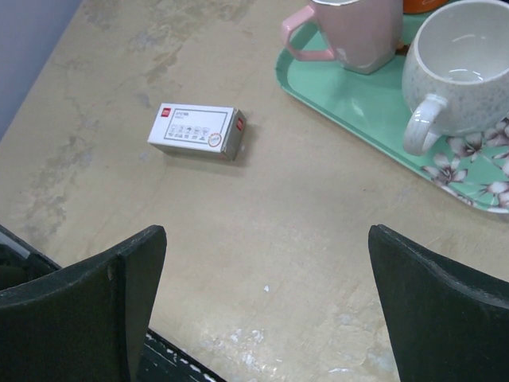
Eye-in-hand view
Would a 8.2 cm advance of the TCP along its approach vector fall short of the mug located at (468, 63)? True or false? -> True.
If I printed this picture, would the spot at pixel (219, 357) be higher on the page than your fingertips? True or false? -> False.
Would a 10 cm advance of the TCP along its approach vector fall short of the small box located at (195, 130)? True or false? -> True.
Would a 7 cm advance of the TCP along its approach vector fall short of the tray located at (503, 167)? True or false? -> True.
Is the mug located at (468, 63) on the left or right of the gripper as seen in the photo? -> Right.
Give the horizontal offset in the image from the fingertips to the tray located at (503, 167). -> Right by 20.6 cm.
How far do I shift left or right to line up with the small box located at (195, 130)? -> Left by 8.6 cm.
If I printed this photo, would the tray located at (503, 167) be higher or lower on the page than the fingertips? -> Higher.
